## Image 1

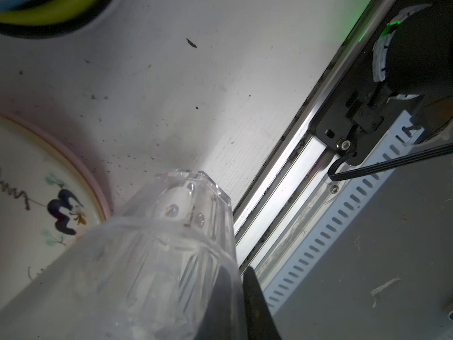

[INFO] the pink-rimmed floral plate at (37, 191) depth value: 0.155 meters
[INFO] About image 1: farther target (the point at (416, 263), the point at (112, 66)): the point at (416, 263)
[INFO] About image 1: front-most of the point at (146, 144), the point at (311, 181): the point at (146, 144)
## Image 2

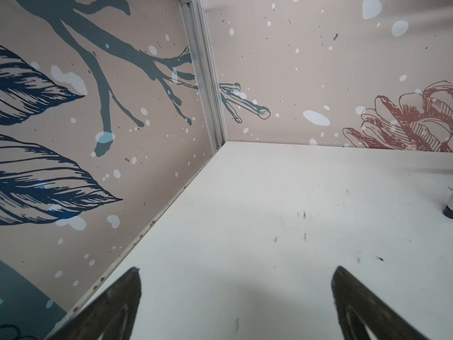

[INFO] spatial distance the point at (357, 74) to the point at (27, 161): 0.556 meters
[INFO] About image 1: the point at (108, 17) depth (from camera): 0.148 meters
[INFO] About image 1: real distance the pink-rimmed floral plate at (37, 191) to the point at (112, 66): 0.109 meters
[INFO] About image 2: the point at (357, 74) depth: 0.379 meters
